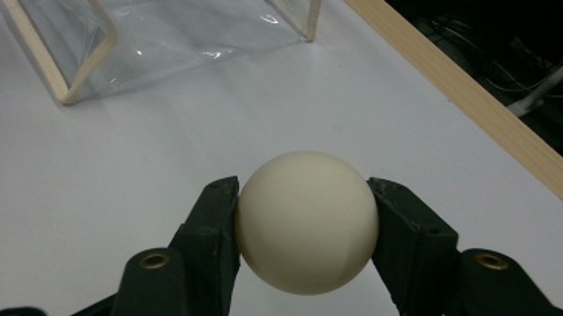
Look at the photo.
The white ball — how wide is it in reality?

Roughly 36 millimetres

What is the distance between the camera and the white ball?

Roughly 81 millimetres

